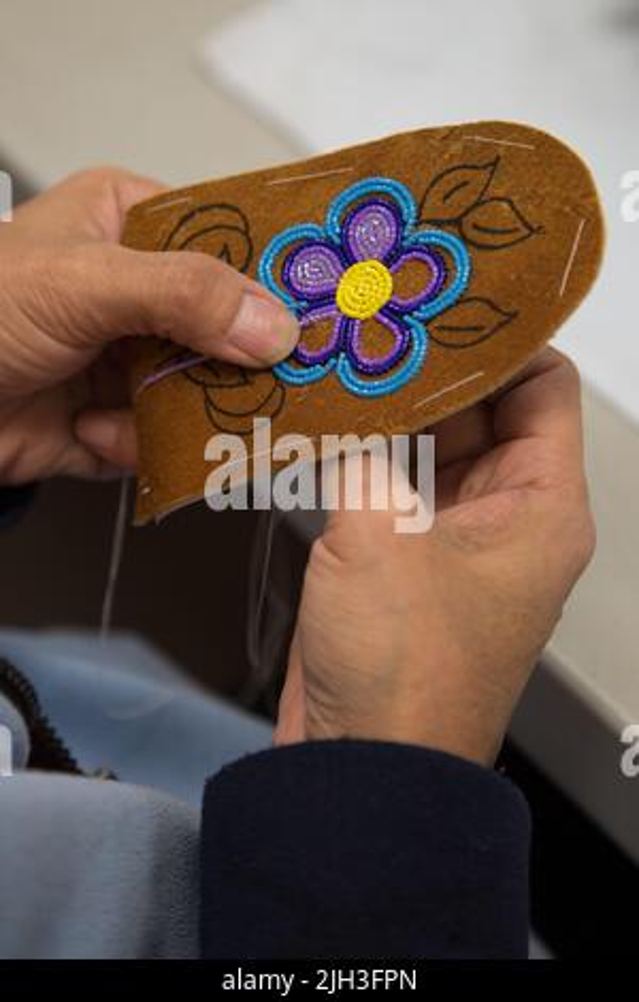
What's the beaded flower's width? Tell me briefly. -> Looks like 7.0 cm.
Compute the depth of the beaded flower in camera coordinates. Tell me briefly. -> The beaded flower sits about 64.4 cm away.
From the navy blue sleeve near (365, 858), how far is the beaded flower near (365, 288)? Tell me briefly. -> Around 18.9 cm.
